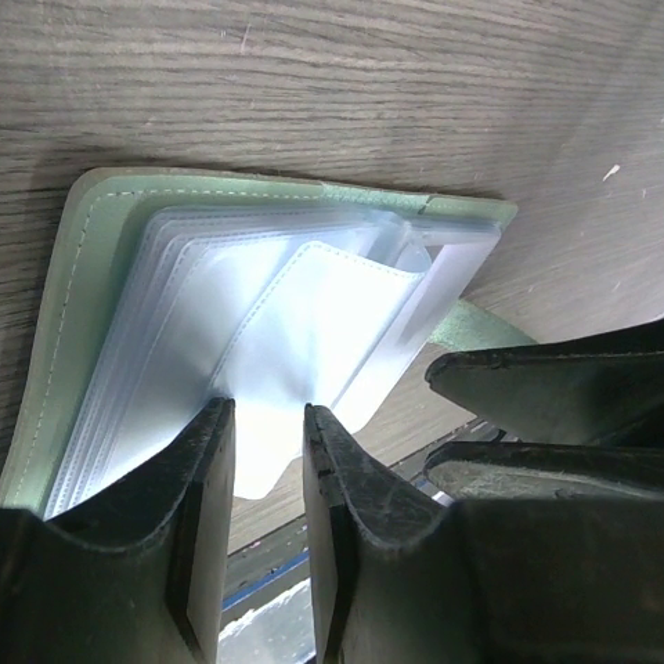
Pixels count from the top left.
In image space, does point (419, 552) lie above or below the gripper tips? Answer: below
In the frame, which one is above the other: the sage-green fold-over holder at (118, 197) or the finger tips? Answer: the sage-green fold-over holder at (118, 197)
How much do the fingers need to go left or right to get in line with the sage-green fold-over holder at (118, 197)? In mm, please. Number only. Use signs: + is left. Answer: 23
